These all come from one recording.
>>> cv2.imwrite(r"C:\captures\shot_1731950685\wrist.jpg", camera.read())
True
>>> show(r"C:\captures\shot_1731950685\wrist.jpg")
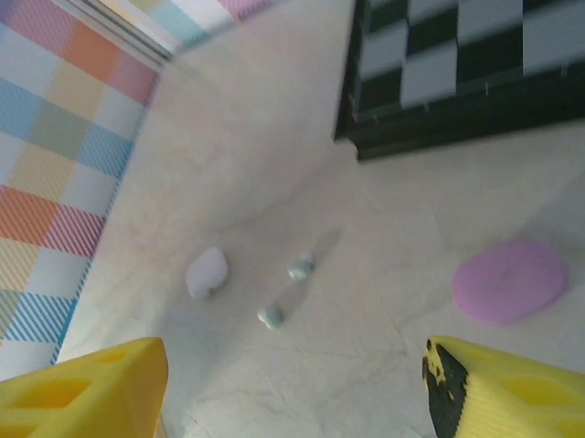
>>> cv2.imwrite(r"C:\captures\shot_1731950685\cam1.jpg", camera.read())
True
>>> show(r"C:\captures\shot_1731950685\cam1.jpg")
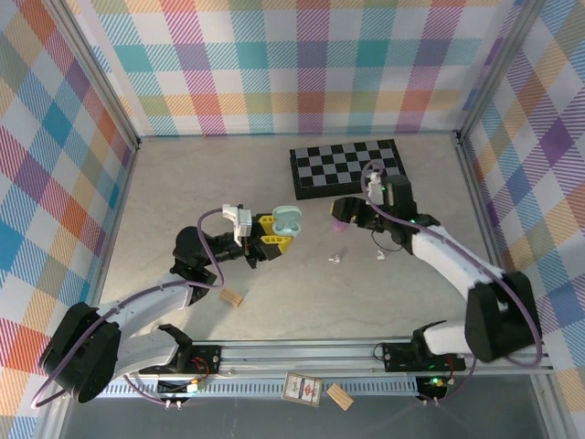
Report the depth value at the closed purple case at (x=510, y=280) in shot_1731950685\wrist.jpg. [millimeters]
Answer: 201 mm
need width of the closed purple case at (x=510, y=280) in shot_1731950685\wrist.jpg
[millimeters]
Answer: 41 mm
